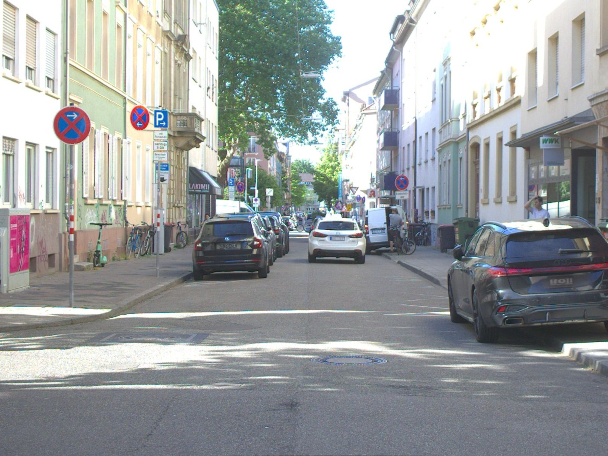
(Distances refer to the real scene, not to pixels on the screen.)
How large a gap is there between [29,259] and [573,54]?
1323 cm

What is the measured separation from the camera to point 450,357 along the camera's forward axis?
13.8 m

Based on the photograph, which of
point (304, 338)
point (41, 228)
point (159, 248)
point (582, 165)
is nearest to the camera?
point (304, 338)

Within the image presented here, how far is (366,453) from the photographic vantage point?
812 centimetres

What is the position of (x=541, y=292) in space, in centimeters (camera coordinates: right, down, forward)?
(270, 73, 1478)

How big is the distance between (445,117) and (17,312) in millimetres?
44742

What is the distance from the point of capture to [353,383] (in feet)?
37.6

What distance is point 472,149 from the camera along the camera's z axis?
50418mm

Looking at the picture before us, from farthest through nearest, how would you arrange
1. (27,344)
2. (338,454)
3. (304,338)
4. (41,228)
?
(41,228) → (304,338) → (27,344) → (338,454)

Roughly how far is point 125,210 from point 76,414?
29441 millimetres

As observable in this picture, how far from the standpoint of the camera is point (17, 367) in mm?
12347

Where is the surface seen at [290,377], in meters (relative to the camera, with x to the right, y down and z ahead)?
(-0.12, 1.33, 11.69)

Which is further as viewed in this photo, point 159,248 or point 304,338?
point 159,248

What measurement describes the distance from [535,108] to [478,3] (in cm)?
1542

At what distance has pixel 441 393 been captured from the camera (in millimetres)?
11166

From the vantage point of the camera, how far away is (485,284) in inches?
627

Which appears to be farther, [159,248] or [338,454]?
[159,248]

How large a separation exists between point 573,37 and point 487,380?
18.8 metres

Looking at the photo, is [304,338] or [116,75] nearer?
[304,338]

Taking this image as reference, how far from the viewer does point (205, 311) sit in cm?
1979

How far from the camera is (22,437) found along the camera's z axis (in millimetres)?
8699

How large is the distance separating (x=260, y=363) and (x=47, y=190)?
16.8m

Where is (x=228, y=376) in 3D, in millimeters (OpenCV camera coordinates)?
(-681, 1332, 11738)
